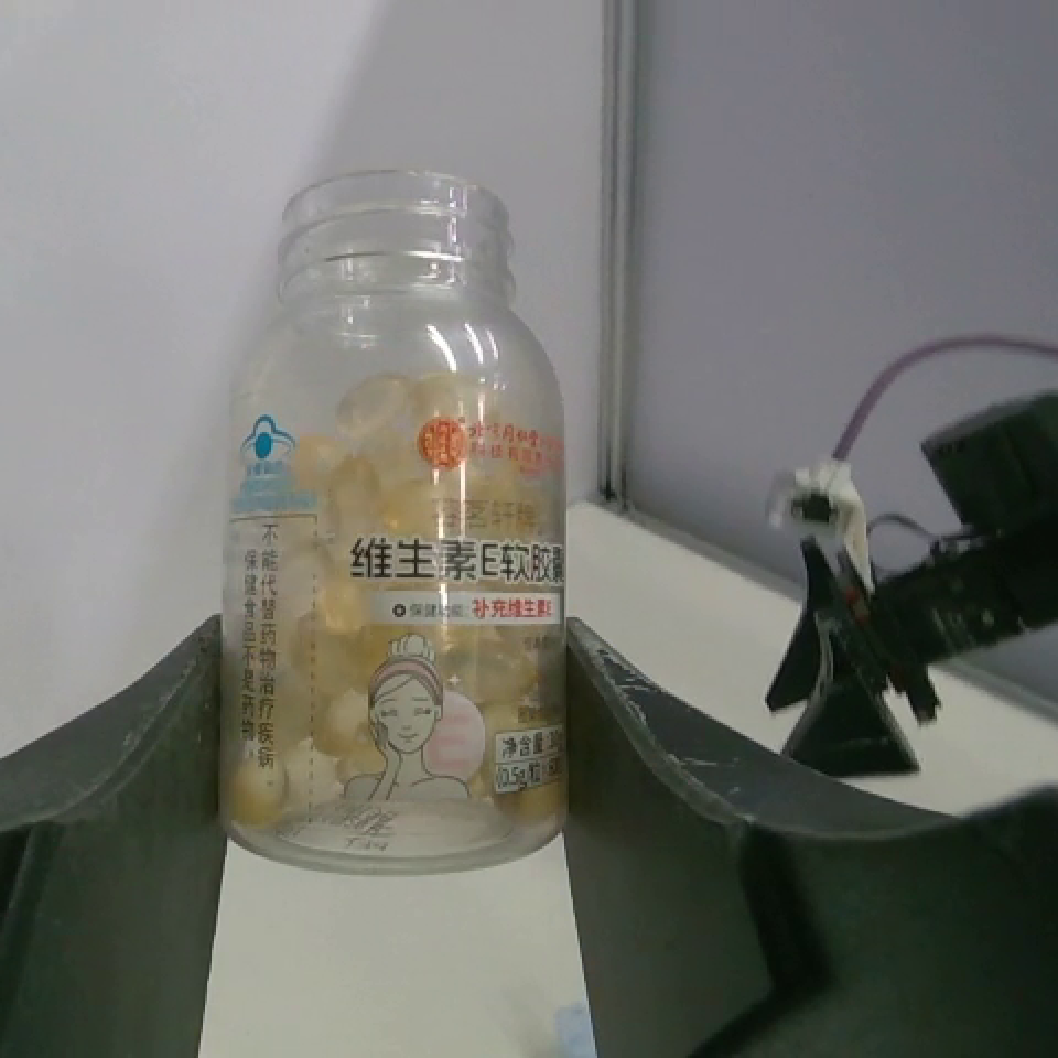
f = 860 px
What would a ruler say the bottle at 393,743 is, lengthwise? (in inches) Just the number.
3.6

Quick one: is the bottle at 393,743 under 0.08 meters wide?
yes

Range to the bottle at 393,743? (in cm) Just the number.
10.4

